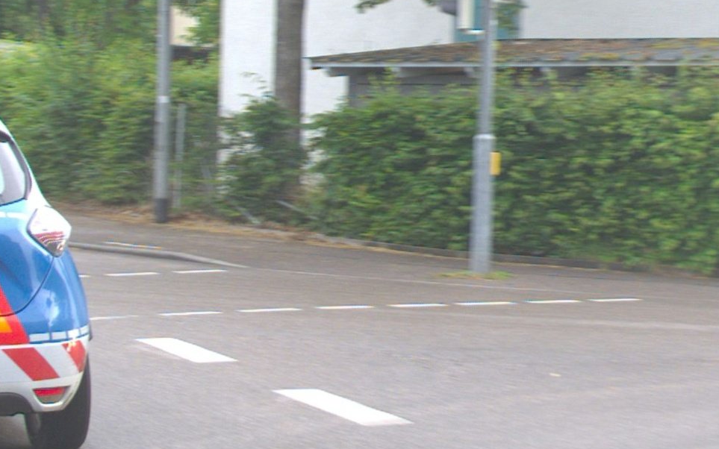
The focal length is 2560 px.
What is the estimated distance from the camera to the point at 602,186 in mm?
23798

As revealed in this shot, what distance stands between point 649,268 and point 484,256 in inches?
70.2

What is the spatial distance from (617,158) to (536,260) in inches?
48.3

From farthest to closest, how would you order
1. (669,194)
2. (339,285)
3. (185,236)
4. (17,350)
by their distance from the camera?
(185,236) > (669,194) > (339,285) > (17,350)

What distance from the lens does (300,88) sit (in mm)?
28254

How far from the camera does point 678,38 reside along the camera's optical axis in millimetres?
31067

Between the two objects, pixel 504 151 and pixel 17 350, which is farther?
pixel 504 151

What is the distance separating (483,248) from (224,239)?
282cm

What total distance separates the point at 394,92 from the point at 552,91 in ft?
14.0

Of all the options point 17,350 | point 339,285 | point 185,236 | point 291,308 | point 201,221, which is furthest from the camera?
point 201,221

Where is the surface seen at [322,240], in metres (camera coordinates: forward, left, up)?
(25.71, 0.36, -0.16)

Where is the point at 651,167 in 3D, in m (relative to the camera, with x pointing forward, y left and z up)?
(23.71, -2.71, 0.53)

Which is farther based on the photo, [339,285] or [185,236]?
[185,236]

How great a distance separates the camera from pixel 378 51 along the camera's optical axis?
34.0 m

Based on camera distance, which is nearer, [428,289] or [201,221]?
[428,289]

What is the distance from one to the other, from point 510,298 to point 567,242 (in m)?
3.19

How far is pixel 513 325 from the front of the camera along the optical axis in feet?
58.8

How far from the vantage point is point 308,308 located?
62.1ft

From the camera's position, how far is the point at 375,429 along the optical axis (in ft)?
39.5

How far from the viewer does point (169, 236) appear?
25777mm

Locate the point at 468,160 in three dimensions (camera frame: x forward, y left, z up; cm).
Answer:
(2503, -107, 62)

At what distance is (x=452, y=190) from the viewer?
81.1 feet

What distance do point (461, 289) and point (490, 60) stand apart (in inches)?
230
